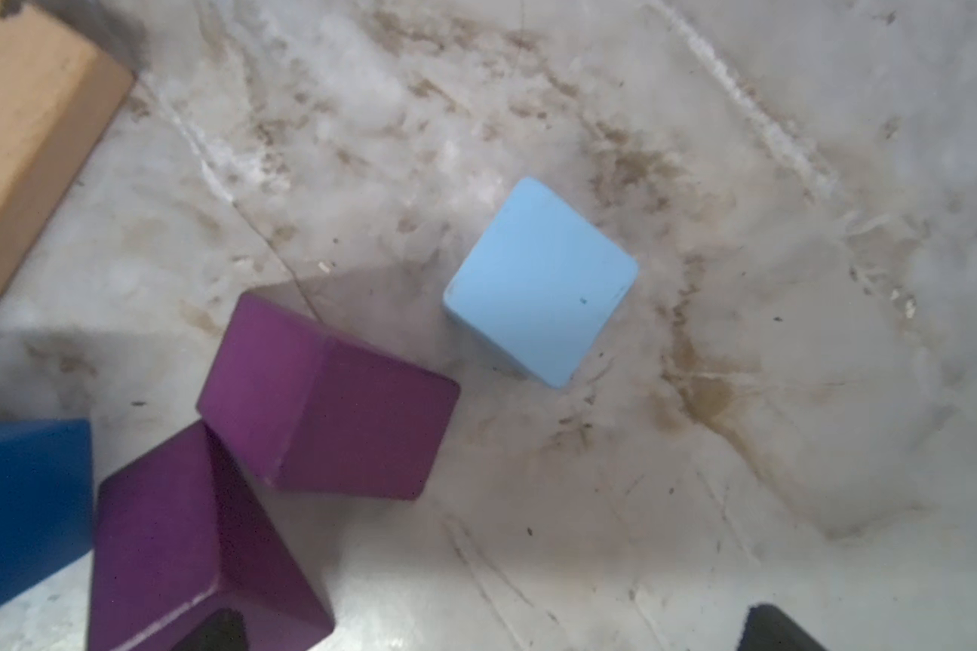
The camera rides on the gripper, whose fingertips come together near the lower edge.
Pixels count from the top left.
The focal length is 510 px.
- Tell me the sideways distance I'd have to cover to line up with the purple brick seen at (192, 554). No need to be exact. Reply in plain English.
- Laterally, the purple brick seen at (192, 554) lies away from the gripper tips by 6 cm to the left.
- For this frame, decide whether the end effector is aligned with the light blue block seen at (544, 277) to within 4.1 cm. (yes/no)
- No.
- With 5 cm more along my pointing direction, would I still be short of the light blue block seen at (544, 277)? (yes/no)
- No.
- Ignoring left-right and up-down, how far ahead of the fingers along the approach axis is the purple brick seen at (192, 554)? No need to be exact. Reply in plain English.
- In the pointing direction, the distance still to close between the jaws and the purple brick seen at (192, 554) is 1 cm.
